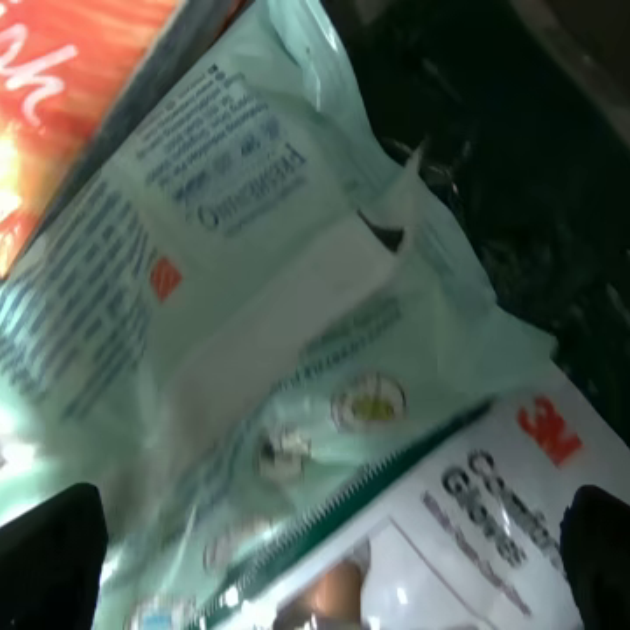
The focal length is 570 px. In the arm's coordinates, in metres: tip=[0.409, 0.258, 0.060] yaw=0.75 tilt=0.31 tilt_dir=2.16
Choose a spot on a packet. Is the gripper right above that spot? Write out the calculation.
Packet: pixel (440, 560)
Spot straight below the gripper: (319, 449)
Gap right in the picture ≈ 0.026 m
Gap up in the picture ≈ -0.023 m
Picture right, in the arm's axes = (cos(yaw), sin(yaw)) = (cos(0.75), sin(0.75)) = (0.732, 0.682)
Picture up, in the arm's axes = (-sin(yaw), cos(yaw)) = (-0.682, 0.732)
Move = gap right · picture right + gap up · picture up = 0.026 · (0.732, 0.682) + (-0.023) · (-0.682, 0.732) = (0.035, 0.001) m
New position = tip + move = (0.409, 0.258) + (0.035, 0.001) = (0.444, 0.259) m
Distance to move = √(0.035² + 0.001²) = 0.035 m
Lined up (within 0.02 m)? 0.035 ≥ 0.02, so no
